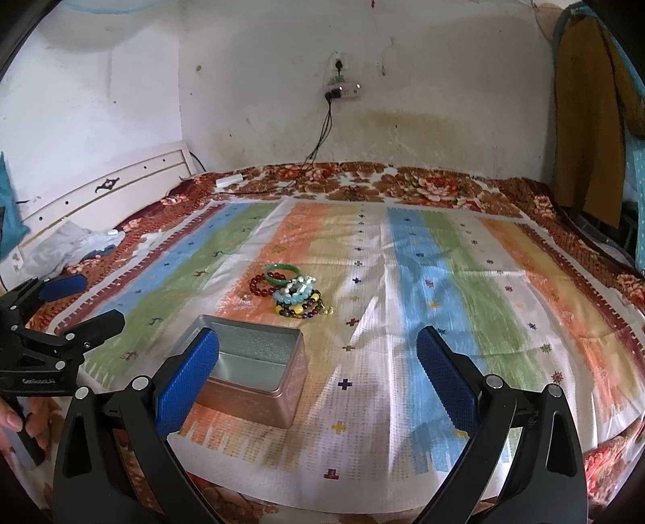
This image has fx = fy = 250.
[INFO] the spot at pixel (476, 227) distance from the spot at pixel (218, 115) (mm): 1369
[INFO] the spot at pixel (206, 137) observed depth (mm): 1201
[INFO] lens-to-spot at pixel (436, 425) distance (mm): 208
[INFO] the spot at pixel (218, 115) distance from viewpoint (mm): 1124
